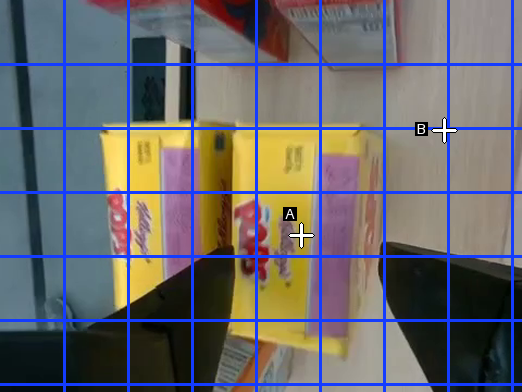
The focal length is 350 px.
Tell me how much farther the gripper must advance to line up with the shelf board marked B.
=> Roughly 4.1 inches.
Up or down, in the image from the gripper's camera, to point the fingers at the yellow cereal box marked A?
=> Up.
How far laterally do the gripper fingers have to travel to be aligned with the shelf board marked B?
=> 3.4 inches right.
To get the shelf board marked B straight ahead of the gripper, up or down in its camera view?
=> Up.
